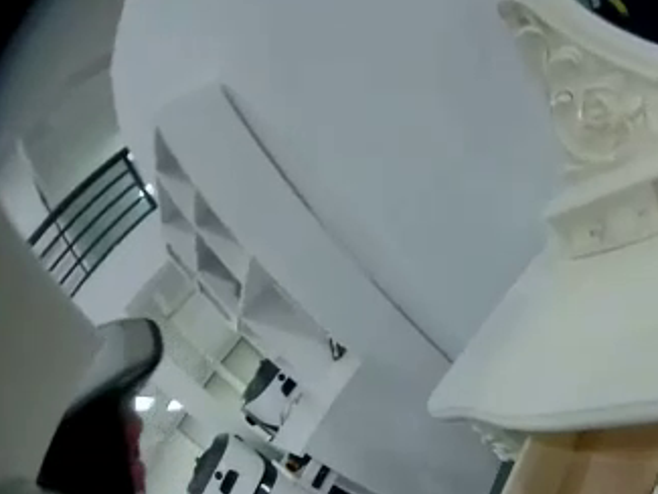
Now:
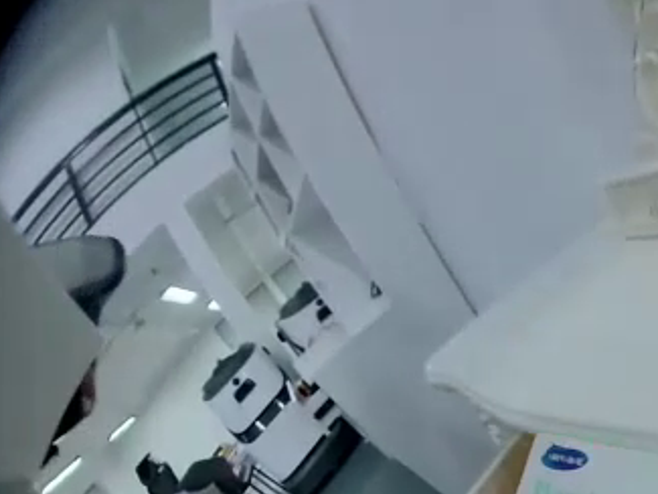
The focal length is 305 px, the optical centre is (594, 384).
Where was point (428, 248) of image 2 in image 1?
[383, 299]
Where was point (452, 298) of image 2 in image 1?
[417, 343]
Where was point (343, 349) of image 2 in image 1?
[327, 413]
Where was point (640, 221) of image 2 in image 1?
[583, 243]
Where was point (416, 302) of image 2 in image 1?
[384, 355]
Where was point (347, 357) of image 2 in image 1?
[331, 420]
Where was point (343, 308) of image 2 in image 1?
[307, 377]
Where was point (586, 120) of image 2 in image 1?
[514, 158]
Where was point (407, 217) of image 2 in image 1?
[358, 275]
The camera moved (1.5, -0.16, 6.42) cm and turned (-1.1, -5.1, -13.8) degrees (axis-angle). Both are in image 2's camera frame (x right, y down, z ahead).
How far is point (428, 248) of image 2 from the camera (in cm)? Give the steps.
Match in image 1: (383, 299)
Lens distortion: too large to triangulate
Estimated depth: about 110.6 cm
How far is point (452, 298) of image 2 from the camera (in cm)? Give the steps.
Match in image 1: (417, 343)
Lens distortion: too large to triangulate
Estimated depth: about 124.3 cm
